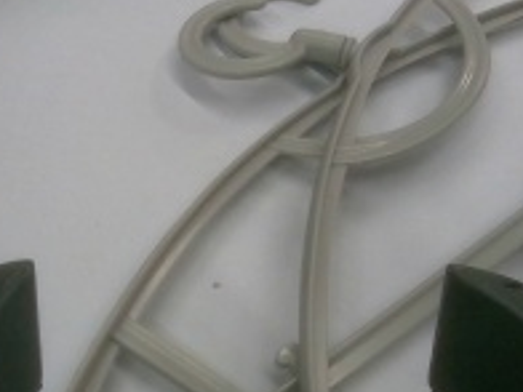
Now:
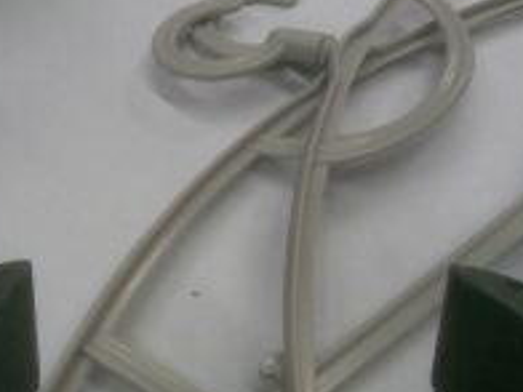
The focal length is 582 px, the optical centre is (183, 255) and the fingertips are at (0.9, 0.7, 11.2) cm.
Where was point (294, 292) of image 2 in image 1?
[311, 287]
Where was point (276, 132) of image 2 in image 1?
[297, 131]
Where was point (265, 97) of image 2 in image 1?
[288, 95]
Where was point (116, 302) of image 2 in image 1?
[143, 292]
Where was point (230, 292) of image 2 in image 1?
[250, 284]
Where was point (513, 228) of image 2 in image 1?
[520, 231]
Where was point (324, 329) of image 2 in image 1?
[337, 322]
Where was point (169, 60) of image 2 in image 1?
[194, 56]
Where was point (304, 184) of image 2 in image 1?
[322, 184]
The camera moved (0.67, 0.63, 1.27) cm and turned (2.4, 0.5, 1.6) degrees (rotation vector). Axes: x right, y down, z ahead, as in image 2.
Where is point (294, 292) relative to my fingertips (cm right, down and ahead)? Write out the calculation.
In image 1: (311, 287)
Lens distortion: small
Without the rotation = (311, 287) rotated by (-2.4, -0.5, -1.6) degrees = (307, 308)
Disparity in y = 308 − 292 = 16 px
Pixels from centre = 308 − 255 = 53 px
Depth = (focal length × move down − pixels from centre × move ahead) ÷ disparity = (582 × 0.63 − 53 × 1.27) ÷ 16 = (366.66 − 67.31) ÷ 16 = 299.35 ÷ 16 = 18.7 cm
Right of the camera = (x − centre x) × depth ÷ focal length = (294 − 183) × 18.7 ÷ 582 = 3.6 cm
Down from the camera = (y − centre y) × depth ÷ focal length = (292 − 255) × 18.7 ÷ 582 = 1.2 cm
From the fingertips = (right, down, depth) − fingertips = (3.6, 1.2, 18.7) − (0.9, 0.7, 11.2) = (2.7, 0.5, 7.5) cm
Would the fingertips close on that exact spot? no
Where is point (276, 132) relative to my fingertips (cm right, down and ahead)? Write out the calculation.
In image 1: (297, 131)
Lens distortion: small
Without the rotation = (297, 131) rotated by (-2.4, -0.5, -1.6) degrees = (288, 153)
Disparity in y = 153 − 132 = 21 px
Pixels from centre = 153 − 255 = -102 px
Depth = (focal length × move down − pixels from centre × move ahead) ÷ disparity = (582 × 0.63 − (-102) × 1.27) ÷ 21 = (366.66 − (-129.54)) ÷ 21 = 496.2 ÷ 21 = 23.6 cm
Right of the camera = (x − centre x) × depth ÷ focal length = (276 − 183) × 23.6 ÷ 582 = 3.8 cm
Down from the camera = (y − centre y) × depth ÷ focal length = (132 − 255) × 23.6 ÷ 582 = -5.0 cm
From the fingertips = (right, down, depth) − fingertips = (3.8, -5.0, 23.6) − (0.9, 0.7, 11.2) = (2.9, -5.7, 12.4) cm
Would the fingertips close on that exact spot? no
